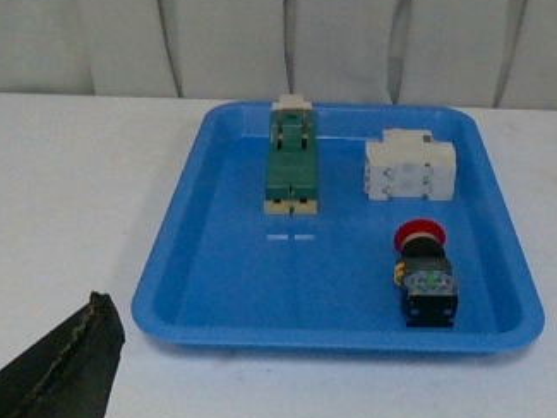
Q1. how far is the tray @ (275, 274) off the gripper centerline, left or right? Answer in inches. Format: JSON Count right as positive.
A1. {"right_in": -1.7}

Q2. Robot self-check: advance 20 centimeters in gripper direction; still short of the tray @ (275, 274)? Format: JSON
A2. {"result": true}

